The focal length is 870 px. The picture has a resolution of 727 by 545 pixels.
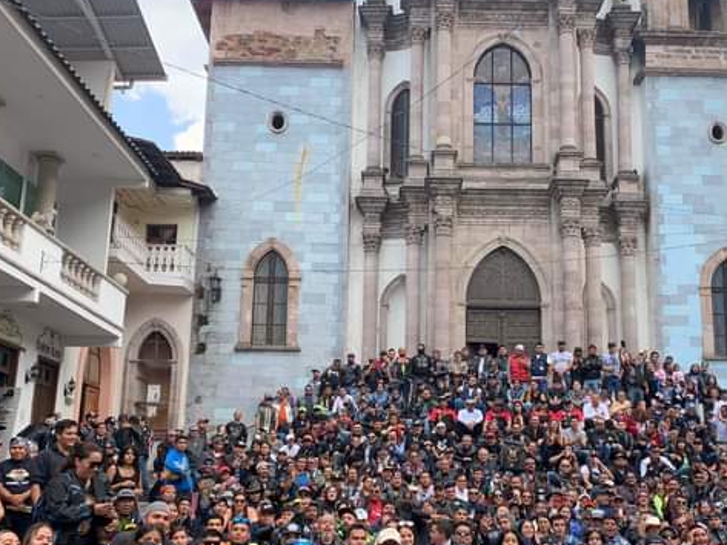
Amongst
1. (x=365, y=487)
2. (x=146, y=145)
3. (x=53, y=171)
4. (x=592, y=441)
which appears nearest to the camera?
(x=365, y=487)

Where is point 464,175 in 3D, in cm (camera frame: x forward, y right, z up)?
(2465, 288, 273)

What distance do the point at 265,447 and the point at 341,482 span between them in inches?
84.5

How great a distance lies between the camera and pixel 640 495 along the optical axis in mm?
12915

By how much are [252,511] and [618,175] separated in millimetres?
17037

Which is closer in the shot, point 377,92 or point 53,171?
point 53,171

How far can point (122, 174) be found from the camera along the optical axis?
20362 millimetres

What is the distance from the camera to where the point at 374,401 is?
18.7 m

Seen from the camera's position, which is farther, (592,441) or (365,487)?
(592,441)

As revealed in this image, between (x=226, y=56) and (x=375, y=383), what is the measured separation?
38.1ft

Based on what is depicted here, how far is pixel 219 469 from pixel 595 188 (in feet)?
46.3

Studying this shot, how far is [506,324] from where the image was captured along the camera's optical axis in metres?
24.1

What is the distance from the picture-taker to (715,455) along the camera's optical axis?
1657 cm

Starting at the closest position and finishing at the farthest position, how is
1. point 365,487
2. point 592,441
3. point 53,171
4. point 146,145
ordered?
point 365,487 < point 592,441 < point 53,171 < point 146,145

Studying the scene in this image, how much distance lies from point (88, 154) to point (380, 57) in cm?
1024

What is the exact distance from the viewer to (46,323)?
18.6 meters

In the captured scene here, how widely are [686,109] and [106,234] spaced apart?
1640 centimetres

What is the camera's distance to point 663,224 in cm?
2434

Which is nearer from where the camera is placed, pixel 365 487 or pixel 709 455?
pixel 365 487

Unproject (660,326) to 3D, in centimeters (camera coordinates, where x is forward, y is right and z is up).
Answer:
(2373, 829, -149)

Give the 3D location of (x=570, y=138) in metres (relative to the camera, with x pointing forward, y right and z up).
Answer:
(24.26, 5.82, 3.75)

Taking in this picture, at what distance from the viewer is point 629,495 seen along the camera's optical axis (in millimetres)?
13850

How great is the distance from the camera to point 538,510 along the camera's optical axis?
456 inches
